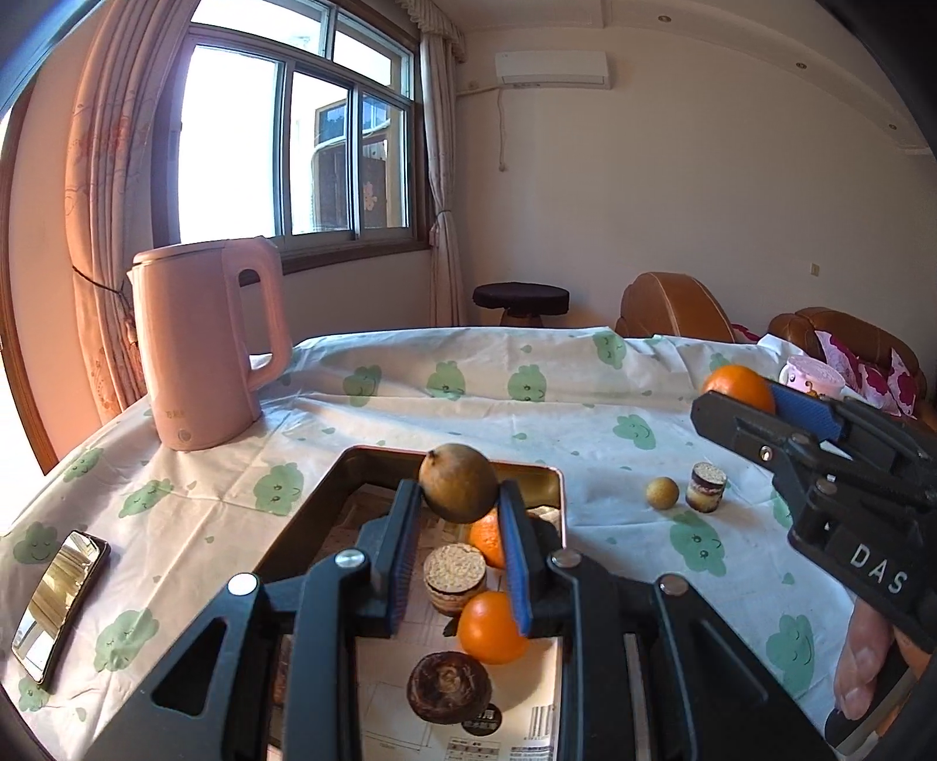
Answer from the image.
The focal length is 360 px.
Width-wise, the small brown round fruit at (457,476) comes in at 2.4 cm.
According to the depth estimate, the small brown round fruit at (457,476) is 11.0 cm from the camera.
